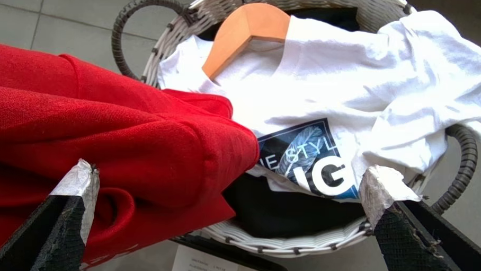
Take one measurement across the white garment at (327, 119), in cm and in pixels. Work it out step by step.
Real span ≈ 20.6 cm
Edge pixels: (324, 22), (331, 196)
Span in pixels = √((331 − 324)² + (196 − 22)²) = 174 px
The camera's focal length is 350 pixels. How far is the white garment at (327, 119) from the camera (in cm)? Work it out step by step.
Depth = focal length × real span ÷ span in pixels = 350 × 20.6 ÷ 174 = 41.4 cm
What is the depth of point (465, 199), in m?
0.675
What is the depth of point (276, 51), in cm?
43.9
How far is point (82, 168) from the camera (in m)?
0.110
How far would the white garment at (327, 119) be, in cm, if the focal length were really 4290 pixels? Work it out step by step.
Depth = focal length × real span ÷ span in pixels = 4290 × 20.6 ÷ 174 = 507.9 cm
